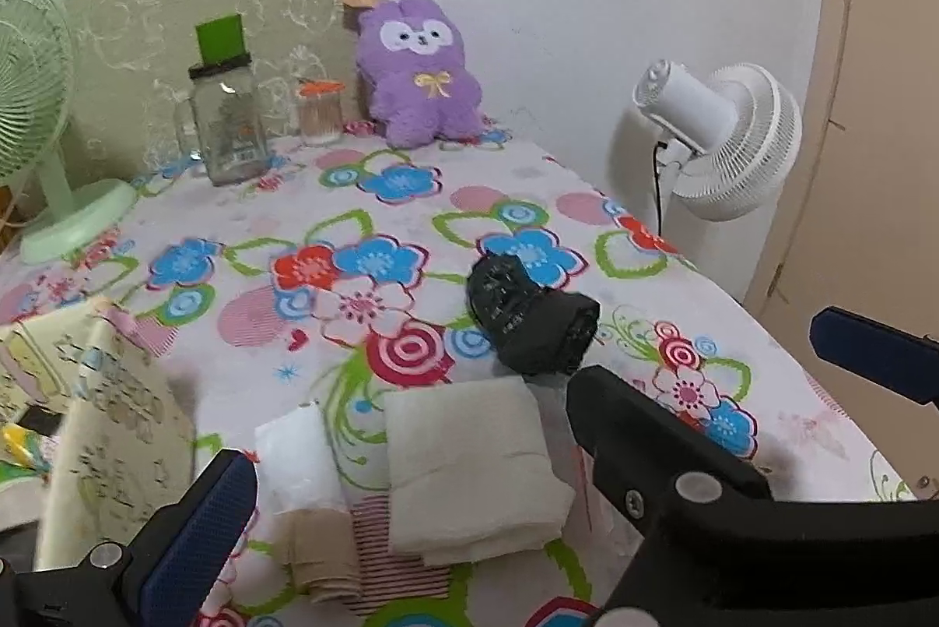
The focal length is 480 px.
versus the folded white cloth at [471, 475], the white floor fan in camera depth: farther
compared to the purple plush, the yellow fabric box at [119, 397] is more to the left in this shot.
Relative to the white floor fan, the purple plush is on the left in the image.
